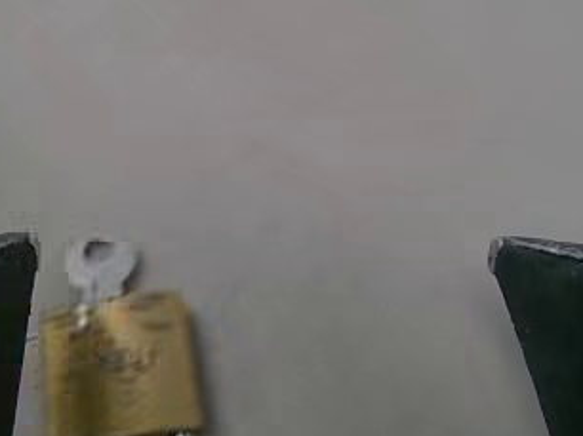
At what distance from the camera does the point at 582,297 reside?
0.279ft

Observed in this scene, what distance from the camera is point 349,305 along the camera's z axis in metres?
0.125

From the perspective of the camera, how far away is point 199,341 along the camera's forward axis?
12.2 centimetres

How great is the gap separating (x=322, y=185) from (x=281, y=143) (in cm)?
1.2

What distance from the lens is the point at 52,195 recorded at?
0.432 ft

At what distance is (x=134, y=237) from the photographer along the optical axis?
0.130 metres

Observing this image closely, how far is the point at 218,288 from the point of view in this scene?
0.126m

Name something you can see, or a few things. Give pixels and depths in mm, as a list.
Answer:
- small silver key (100, 265): 126 mm
- brass padlock (119, 374): 114 mm

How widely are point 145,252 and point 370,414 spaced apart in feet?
0.150

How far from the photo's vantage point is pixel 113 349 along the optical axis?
115mm

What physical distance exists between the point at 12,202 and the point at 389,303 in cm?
6.8

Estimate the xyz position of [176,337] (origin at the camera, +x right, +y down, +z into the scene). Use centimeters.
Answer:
(-1.8, 1.9, 11.8)

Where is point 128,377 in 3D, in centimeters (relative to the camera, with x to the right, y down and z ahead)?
(-2.5, 2.5, 11.4)

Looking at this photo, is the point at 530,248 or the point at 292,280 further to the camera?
the point at 292,280

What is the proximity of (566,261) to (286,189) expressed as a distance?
0.059m

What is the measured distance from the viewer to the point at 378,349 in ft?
0.397

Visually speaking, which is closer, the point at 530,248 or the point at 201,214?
the point at 530,248

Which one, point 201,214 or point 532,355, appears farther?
point 201,214
